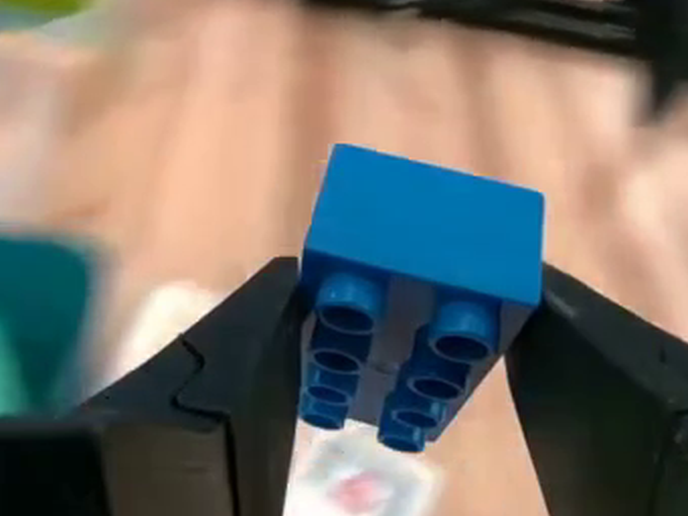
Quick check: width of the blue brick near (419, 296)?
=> 3.1 centimeters
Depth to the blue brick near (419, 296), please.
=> 8.9 centimeters
